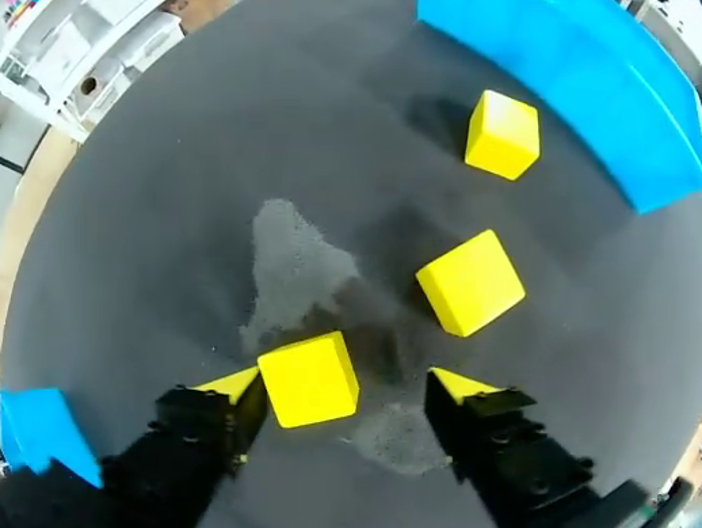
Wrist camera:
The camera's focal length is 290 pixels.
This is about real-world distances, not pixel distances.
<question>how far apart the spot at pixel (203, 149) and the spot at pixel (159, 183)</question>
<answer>Looks like 3.8 cm.</answer>
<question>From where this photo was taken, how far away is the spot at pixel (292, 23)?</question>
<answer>Estimated at 16.5 cm.</answer>
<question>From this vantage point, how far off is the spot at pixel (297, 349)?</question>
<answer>Somewhere near 9.9 cm.</answer>
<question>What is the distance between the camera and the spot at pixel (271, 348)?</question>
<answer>Looks like 12.9 cm.</answer>
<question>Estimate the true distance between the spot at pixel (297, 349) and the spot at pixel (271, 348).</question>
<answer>Best guess: 3.7 cm.</answer>
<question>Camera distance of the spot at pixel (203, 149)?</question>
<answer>Somewhere near 15.0 cm.</answer>
